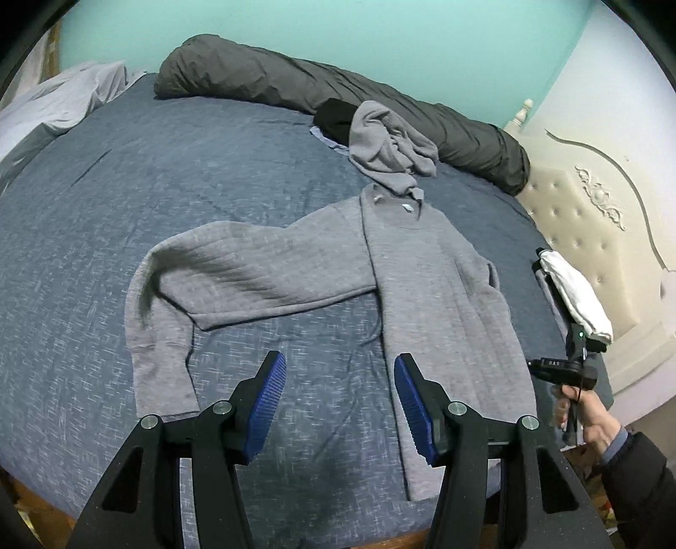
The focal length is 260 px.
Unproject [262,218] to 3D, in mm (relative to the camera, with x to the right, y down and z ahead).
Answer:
(-128, -117, 420)

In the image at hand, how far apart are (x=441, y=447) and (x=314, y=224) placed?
41.4 cm

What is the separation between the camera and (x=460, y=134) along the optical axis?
2.986ft

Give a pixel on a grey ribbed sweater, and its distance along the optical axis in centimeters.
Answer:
(430,279), 46.6 centimeters

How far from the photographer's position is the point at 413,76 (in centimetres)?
86.2

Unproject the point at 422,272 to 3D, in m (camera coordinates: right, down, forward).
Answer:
(0.157, -0.030, 0.470)

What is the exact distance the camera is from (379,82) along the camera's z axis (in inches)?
34.13

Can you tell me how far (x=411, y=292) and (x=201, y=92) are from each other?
944 mm

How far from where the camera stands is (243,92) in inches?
26.60

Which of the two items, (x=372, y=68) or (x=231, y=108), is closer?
(x=231, y=108)

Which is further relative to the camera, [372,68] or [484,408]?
[372,68]

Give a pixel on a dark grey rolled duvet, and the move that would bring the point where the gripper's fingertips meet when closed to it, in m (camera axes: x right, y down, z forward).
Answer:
[322, 92], offset (-0.056, -0.740, 0.621)

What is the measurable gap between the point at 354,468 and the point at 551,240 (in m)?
1.204

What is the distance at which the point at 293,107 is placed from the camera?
756 millimetres

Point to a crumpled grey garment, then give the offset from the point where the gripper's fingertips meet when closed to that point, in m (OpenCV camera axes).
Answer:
[389,143], offset (0.152, -0.461, 0.549)

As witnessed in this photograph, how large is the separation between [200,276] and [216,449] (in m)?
0.265

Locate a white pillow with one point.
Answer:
(574, 295)

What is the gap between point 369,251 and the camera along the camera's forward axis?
0.447m

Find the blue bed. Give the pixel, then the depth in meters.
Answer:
(126,177), 0.350 meters

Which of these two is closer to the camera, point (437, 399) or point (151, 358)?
point (437, 399)

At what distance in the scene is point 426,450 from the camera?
6.8cm

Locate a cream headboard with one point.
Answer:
(600,236)

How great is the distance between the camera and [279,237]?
35.2cm
